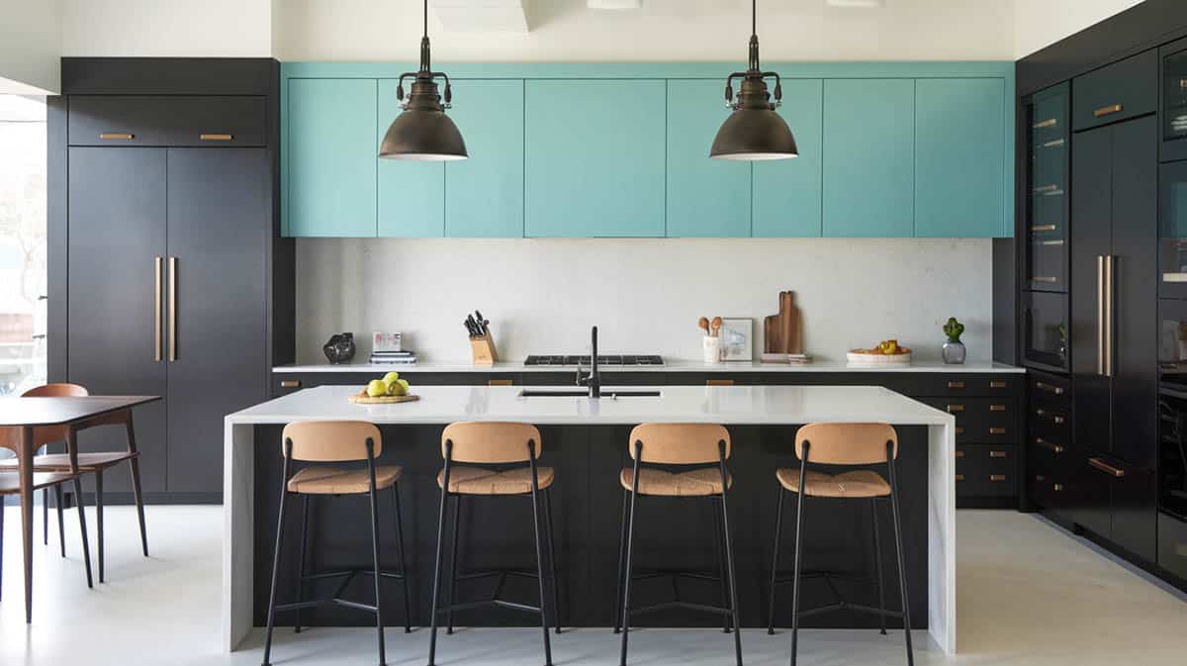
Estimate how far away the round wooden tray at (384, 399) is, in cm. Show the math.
Opposite edges: (349, 398), (419, 399)
True size ≈ 29.6 cm
Apparent size = √((419 − 349)² + (399 − 398)²) = 70 px
Focal length ≈ 1010 px
Distance from the camera = focal length × true size / apparent size = 1010 × 29.6 / 70 = 427.1 cm
